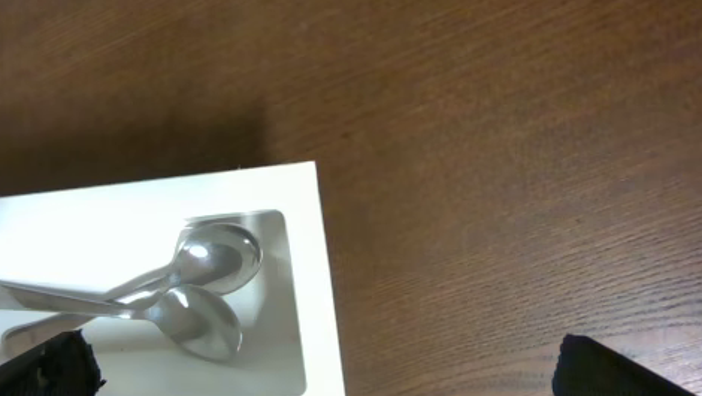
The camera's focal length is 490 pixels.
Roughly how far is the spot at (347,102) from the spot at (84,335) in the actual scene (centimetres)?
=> 21.8 centimetres
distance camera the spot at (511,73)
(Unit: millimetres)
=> 268 millimetres
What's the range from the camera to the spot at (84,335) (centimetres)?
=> 29.5 centimetres
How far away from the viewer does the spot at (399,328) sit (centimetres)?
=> 28.4 centimetres
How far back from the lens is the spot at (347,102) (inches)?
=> 10.8 inches
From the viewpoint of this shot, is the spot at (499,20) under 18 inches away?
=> Yes
